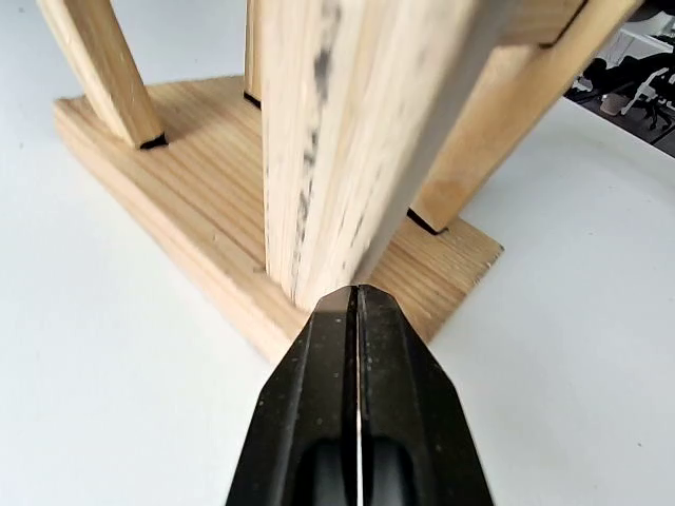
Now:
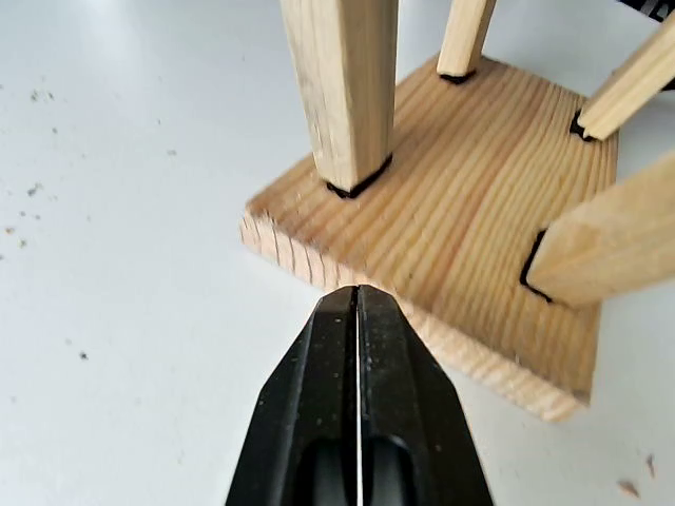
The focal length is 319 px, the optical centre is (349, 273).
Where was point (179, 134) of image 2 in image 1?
out of view
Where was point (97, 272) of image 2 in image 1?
out of view
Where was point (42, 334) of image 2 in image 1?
out of view
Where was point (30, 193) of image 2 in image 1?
out of view
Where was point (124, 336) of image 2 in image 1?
out of view
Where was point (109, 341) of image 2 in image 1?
out of view
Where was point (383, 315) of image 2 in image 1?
on the gripper
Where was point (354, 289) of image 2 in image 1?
on the gripper
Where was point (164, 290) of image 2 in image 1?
out of view
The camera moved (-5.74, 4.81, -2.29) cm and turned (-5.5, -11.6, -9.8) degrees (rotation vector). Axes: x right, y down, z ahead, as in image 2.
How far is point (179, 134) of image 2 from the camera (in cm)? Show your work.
In image 1: out of view, so can't triangulate
Depth ≈ 16.6 cm
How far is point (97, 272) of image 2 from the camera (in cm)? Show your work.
In image 1: out of view, so can't triangulate
Depth ≈ 12.0 cm
